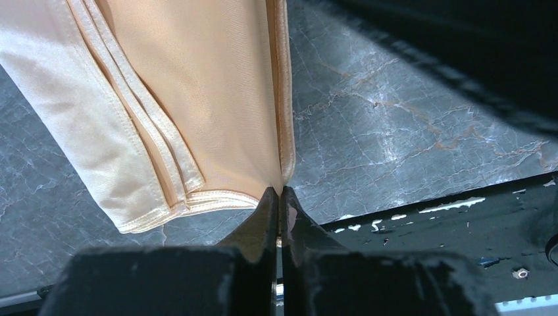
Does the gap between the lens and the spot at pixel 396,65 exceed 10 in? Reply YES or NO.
NO
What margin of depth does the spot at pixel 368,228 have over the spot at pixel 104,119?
1.4 in
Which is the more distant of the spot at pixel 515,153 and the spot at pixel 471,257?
The spot at pixel 471,257
